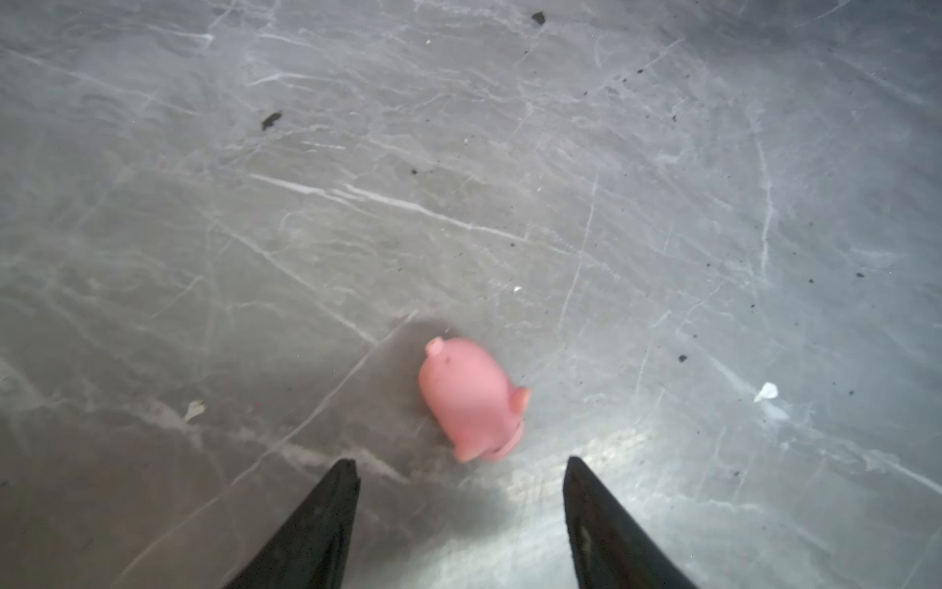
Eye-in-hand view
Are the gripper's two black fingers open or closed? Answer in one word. Open
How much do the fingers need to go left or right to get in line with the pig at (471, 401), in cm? Right: 0.5 cm
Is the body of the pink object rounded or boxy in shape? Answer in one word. Rounded
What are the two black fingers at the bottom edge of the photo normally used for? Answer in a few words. Gripping and picking up objects
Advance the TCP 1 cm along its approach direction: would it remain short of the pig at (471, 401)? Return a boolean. True
